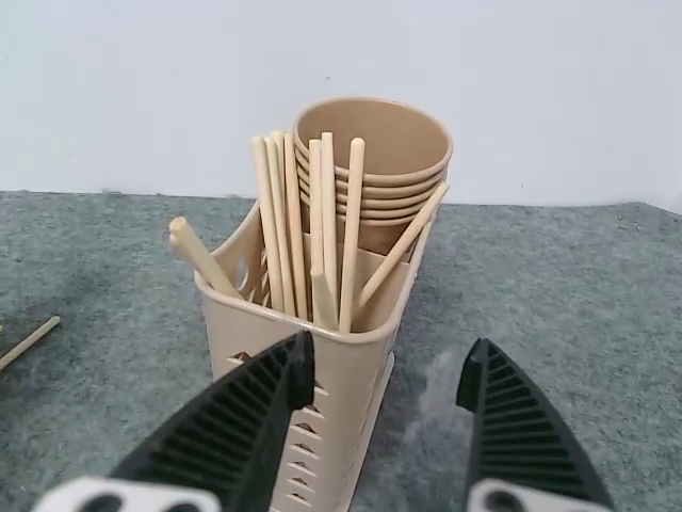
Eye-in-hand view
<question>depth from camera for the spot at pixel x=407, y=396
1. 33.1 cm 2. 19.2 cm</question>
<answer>1</answer>
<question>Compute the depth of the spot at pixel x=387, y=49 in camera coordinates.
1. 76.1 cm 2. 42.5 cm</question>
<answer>2</answer>
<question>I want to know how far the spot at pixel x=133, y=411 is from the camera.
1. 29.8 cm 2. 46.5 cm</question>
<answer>1</answer>
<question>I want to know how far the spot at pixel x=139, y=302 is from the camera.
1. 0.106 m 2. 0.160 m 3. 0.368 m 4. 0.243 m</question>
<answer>3</answer>
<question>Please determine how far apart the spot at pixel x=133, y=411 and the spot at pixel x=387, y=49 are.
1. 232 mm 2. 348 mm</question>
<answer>2</answer>
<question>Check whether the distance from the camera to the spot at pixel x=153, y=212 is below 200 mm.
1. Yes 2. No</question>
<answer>2</answer>
